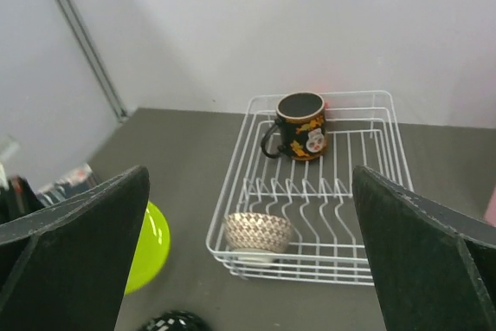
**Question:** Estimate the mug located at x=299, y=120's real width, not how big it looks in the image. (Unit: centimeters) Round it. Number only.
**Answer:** 11

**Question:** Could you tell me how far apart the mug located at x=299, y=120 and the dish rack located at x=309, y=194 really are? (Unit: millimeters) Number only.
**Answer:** 148

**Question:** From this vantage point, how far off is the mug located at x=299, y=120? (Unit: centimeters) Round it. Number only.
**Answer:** 67

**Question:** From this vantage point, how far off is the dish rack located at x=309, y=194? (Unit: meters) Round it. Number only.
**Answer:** 0.68

